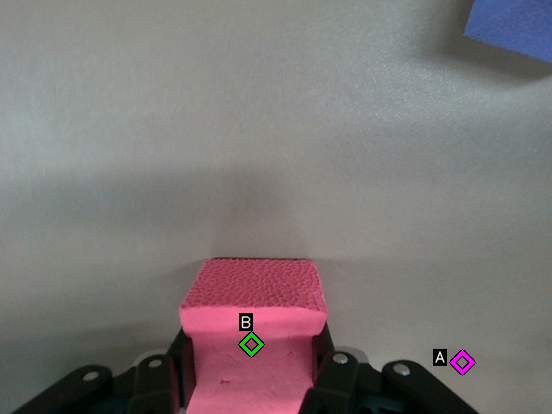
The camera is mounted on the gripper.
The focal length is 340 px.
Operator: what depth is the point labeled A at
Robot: ~21 centimeters
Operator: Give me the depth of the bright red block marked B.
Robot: ~13 centimeters
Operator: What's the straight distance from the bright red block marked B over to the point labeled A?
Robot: ~15 centimeters
